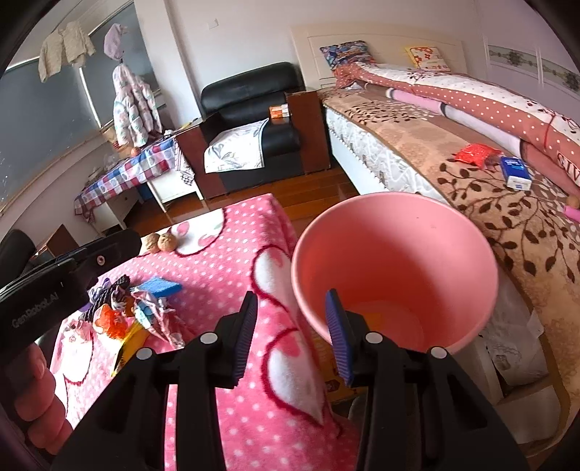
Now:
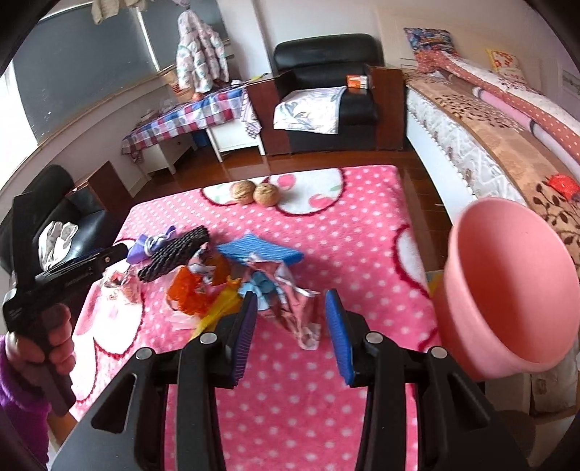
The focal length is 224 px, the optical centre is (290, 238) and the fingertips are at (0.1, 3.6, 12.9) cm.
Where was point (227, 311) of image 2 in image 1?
[134, 333]
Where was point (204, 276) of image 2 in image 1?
[120, 310]
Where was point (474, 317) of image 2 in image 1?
[306, 314]
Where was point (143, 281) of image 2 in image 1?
[88, 322]
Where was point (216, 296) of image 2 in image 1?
[129, 324]
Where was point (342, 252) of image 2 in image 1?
[215, 279]
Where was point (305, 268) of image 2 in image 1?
[188, 296]
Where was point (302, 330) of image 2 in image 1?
[171, 339]
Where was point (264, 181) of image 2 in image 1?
[167, 231]
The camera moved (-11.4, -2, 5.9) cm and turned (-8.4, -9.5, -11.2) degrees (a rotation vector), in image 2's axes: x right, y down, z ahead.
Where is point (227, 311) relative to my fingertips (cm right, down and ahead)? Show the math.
Same point in image 1: (134, 333)
Lens distortion: too large to triangulate
Depth by eye ≈ 19.8 cm
Right of the camera ≈ -6.0 cm
Down from the camera ≈ 6.8 cm
Offset = (right, down, depth) − fingertips = (-6.0, 6.8, 19.8) − (0.1, 3.6, 12.9) = (-6.1, 3.2, 6.9) cm
Is that point where the fingertips would close? no
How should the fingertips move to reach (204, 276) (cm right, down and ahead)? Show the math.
Same point in image 1: (120, 310)
Lens distortion: too large to triangulate
Depth by eye ≈ 20.6 cm
Right of the camera ≈ -8.5 cm
Down from the camera ≈ 3.7 cm
Offset = (right, down, depth) − fingertips = (-8.5, 3.7, 20.6) − (0.1, 3.6, 12.9) = (-8.6, 0.1, 7.7) cm
Is that point where the fingertips would close? no
